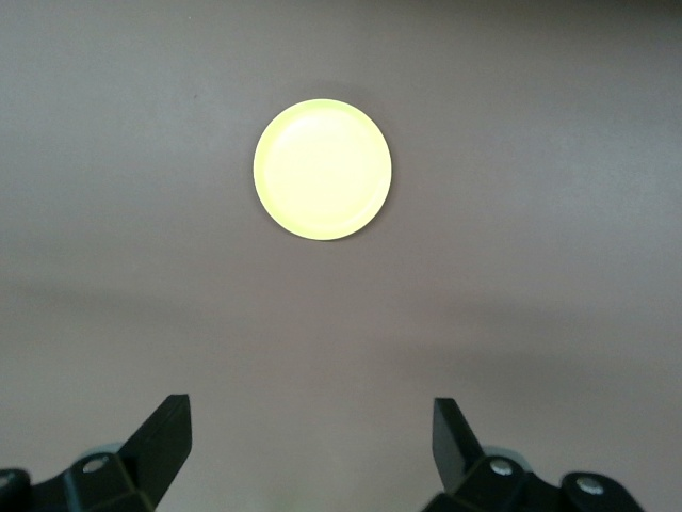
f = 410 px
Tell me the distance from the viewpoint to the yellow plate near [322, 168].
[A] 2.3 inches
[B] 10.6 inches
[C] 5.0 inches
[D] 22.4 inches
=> D
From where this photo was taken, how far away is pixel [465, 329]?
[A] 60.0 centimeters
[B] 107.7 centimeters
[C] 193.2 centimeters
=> A
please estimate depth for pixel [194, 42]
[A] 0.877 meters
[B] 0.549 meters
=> B
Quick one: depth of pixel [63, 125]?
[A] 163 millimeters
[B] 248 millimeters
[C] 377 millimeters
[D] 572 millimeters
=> D
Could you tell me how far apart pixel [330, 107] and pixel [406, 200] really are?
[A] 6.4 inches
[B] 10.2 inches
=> A
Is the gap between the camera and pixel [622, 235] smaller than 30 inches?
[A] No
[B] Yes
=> B
